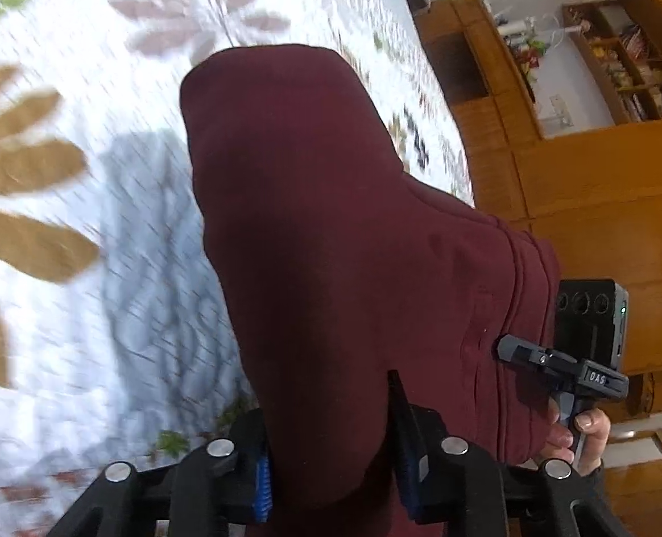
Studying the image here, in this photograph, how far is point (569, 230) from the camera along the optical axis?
4.164 feet

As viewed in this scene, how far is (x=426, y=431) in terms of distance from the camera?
78 mm

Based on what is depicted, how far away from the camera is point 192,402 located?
14.0 cm

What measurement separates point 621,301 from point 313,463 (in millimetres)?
331

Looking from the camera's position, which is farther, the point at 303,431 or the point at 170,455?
the point at 170,455

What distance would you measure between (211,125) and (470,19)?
2241mm

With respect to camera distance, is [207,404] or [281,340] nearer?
[281,340]

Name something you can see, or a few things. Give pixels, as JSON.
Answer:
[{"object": "white quilt", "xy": [24, 303]}]

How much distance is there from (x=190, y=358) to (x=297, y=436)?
0.086 metres

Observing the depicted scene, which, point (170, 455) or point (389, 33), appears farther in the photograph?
point (389, 33)

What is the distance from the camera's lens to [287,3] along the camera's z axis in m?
0.275

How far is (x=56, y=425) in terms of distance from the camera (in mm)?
91

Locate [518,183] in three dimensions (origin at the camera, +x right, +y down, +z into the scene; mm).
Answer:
(864, -407, 1419)

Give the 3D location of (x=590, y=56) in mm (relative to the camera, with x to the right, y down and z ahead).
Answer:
(1678, -1440, 1495)

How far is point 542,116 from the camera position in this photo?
1824 millimetres

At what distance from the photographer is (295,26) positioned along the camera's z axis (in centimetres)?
27.5

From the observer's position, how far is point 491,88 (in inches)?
59.39

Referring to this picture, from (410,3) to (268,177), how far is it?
6.465 ft
